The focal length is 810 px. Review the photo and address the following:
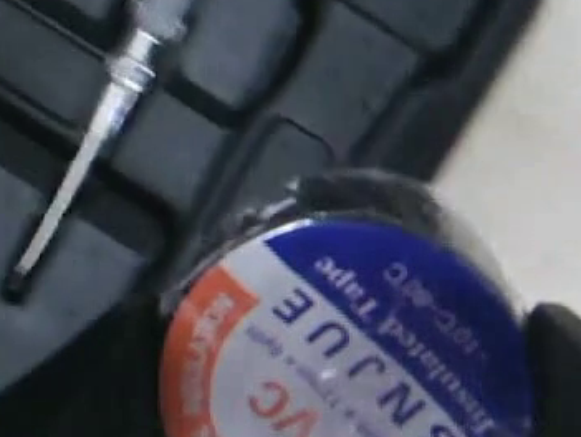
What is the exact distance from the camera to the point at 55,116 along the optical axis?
9.00 inches

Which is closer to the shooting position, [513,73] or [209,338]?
[209,338]

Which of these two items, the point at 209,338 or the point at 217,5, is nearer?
the point at 209,338

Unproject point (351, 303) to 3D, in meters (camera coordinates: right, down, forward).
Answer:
(0.008, 0.011, 0.107)

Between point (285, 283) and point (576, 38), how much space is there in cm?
14.1

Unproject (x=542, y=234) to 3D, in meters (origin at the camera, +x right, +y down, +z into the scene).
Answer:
(0.071, 0.004, 0.228)

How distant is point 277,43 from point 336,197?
0.318 feet

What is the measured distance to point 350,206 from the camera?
108 mm

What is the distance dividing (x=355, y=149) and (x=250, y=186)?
1.31 inches

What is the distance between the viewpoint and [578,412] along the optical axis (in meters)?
0.10

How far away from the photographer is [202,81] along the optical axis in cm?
20.3

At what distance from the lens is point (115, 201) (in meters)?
0.22

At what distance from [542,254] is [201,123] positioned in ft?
0.34

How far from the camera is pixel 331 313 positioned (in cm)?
10.8

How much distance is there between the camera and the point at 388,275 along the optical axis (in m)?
0.10

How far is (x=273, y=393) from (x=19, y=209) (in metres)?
0.13

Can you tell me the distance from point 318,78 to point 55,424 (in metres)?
0.15

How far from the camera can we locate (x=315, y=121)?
0.22 meters

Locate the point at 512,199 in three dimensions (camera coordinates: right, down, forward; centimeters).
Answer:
(6.2, -0.5, 22.7)

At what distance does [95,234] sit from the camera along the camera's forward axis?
220mm
